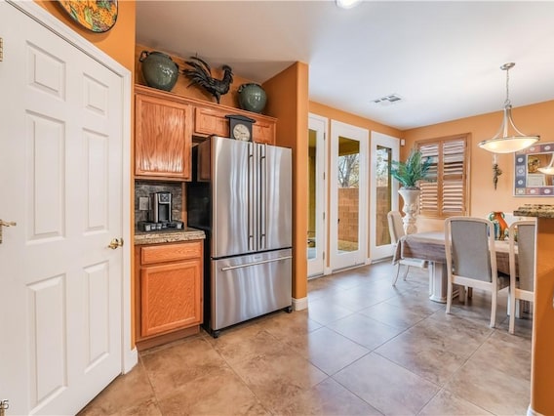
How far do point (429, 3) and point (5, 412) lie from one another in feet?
11.4

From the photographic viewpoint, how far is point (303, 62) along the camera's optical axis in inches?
114

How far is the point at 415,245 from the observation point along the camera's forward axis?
3208mm

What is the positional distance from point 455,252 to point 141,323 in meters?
3.05

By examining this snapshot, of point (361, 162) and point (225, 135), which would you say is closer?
point (225, 135)

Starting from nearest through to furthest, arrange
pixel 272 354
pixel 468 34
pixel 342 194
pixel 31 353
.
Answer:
pixel 31 353 < pixel 272 354 < pixel 468 34 < pixel 342 194

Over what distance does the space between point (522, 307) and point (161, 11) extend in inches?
173

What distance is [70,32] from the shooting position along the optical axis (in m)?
1.33

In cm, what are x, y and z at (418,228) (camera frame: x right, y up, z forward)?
(284, -40, 540)

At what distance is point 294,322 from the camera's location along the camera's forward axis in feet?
8.56

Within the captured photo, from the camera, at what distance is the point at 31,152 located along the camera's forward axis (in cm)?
118

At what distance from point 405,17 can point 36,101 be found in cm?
260

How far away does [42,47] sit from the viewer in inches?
47.6

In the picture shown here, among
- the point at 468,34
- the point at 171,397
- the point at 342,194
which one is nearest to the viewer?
the point at 171,397

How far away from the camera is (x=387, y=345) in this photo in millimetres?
2213

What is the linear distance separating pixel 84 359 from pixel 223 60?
2866 mm

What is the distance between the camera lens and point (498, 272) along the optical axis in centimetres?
273

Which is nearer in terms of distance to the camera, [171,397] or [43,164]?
[43,164]

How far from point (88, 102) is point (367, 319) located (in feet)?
9.56

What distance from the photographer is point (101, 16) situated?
1.54 metres

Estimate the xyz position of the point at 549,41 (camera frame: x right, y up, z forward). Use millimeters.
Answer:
(2497, 1528, 2523)

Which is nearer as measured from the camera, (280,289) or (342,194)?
(280,289)

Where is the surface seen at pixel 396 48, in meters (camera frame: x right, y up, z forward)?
(1.17, 1.57, 2.63)
